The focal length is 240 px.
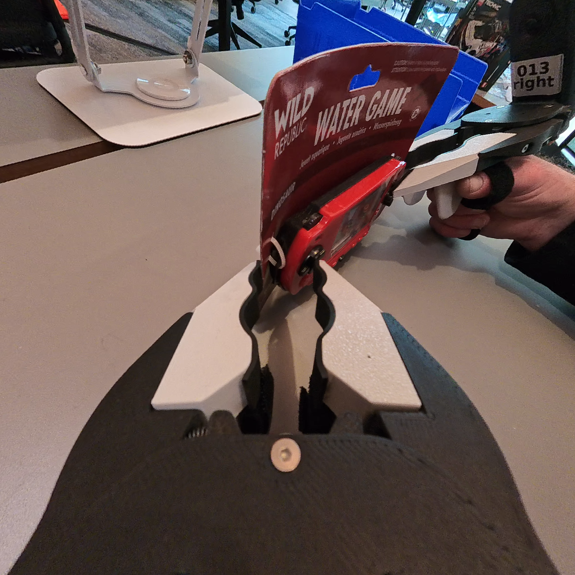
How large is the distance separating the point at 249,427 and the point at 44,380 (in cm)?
11.9

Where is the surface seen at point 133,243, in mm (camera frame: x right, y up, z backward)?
(-124, 35, -194)

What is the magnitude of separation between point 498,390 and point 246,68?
58.3 cm

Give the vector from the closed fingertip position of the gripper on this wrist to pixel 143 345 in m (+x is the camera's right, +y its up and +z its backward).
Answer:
(-0.094, -0.053, -0.005)

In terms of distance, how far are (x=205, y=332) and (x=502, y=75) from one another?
206.0 cm

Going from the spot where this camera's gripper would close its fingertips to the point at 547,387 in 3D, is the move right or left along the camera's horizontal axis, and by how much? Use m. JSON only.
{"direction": "right", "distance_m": 0.235}

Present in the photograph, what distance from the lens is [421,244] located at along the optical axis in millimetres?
284

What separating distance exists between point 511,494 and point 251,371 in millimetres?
61

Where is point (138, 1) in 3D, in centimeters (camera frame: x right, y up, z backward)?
(-158.9, 305.9, -257.9)

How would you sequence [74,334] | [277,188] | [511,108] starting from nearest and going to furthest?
[277,188], [74,334], [511,108]

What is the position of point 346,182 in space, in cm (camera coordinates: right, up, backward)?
(3.8, 6.7, -15.5)

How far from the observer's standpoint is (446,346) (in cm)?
21.6

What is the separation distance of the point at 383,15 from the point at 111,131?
1.825 ft

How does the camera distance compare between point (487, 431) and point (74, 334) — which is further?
point (74, 334)

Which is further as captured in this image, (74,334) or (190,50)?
(190,50)

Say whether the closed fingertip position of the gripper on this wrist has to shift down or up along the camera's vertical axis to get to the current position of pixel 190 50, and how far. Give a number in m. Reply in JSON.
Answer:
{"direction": "up", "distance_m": 0.309}

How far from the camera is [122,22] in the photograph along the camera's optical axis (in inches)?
87.43

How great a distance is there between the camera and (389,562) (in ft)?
0.122

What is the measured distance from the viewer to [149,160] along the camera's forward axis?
0.813ft

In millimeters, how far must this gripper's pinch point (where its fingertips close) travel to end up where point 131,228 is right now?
143

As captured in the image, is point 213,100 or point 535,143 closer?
point 535,143

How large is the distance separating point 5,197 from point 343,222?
0.258 metres

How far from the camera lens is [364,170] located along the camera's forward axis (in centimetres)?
16.6

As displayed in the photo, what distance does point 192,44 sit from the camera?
0.326 meters

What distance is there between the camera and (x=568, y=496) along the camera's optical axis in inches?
6.77

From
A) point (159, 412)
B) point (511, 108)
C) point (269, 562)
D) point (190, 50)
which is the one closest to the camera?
point (269, 562)

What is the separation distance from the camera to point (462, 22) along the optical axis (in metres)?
1.289
